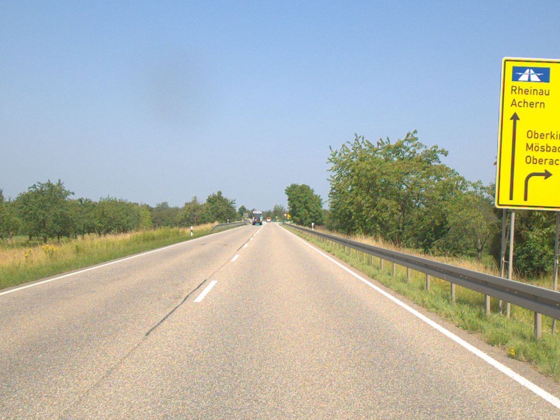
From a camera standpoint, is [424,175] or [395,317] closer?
[395,317]

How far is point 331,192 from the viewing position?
195 feet

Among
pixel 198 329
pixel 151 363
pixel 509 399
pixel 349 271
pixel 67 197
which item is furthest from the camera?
pixel 67 197

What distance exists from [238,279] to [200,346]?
29.3ft

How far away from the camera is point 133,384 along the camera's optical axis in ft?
20.3

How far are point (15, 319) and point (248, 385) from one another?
16.7 feet

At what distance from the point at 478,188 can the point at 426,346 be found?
3249 centimetres

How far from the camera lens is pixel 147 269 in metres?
19.8

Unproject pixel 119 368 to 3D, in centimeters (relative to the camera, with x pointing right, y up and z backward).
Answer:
(-165, -155, -683)

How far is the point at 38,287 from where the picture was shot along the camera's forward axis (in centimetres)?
1434

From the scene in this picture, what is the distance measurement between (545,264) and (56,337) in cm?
4001

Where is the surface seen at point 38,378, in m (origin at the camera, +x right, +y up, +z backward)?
(-2.31, -1.54, -6.39)

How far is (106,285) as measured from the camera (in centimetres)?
1503

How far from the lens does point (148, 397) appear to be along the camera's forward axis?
582 cm

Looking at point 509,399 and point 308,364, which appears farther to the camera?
point 308,364

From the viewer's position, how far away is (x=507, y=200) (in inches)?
476

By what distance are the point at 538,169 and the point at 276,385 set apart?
7827mm

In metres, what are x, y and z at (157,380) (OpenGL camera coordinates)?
(-1.17, -1.55, -6.36)

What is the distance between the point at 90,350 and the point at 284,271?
494 inches

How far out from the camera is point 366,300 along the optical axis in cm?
1298

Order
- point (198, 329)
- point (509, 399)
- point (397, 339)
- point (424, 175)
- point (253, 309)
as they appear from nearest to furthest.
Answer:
1. point (509, 399)
2. point (397, 339)
3. point (198, 329)
4. point (253, 309)
5. point (424, 175)

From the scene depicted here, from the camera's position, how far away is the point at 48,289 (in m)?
13.9

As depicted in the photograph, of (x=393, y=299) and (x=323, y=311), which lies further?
(x=393, y=299)
